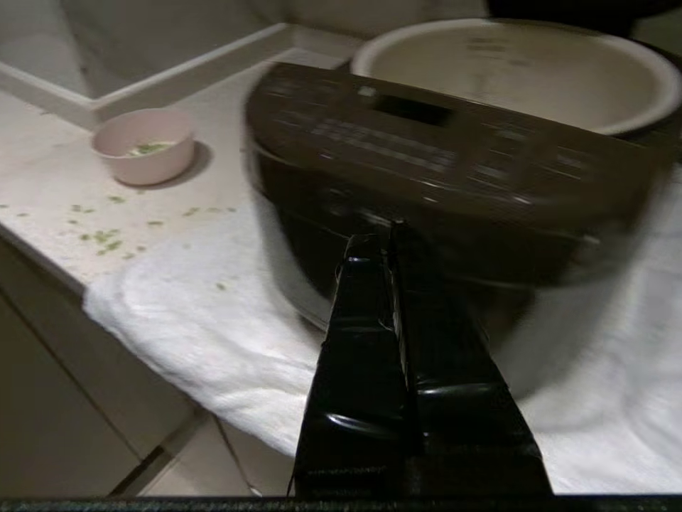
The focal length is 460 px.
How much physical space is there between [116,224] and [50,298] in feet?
0.989

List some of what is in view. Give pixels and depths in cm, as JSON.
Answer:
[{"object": "rice cooker", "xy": [452, 163], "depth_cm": 21.1}]

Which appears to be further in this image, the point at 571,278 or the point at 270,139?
the point at 270,139

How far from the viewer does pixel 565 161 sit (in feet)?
0.674

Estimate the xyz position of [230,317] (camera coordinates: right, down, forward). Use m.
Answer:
(-0.095, 0.054, 0.393)

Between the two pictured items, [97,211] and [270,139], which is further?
[97,211]

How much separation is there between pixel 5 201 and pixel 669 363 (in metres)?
0.691

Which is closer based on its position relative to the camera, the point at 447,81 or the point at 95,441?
the point at 447,81

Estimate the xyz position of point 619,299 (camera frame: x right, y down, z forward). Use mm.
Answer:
(233, 37, 369)

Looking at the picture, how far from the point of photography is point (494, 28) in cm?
43.3

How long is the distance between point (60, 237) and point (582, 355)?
516 mm

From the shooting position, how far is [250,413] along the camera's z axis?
33.9 cm

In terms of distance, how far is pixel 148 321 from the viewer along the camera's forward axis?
15.61 inches

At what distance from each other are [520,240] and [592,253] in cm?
3.8

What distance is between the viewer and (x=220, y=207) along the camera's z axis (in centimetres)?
51.8

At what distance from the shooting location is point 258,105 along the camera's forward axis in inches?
10.52

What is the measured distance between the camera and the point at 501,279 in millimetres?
212

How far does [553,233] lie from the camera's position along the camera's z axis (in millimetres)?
193
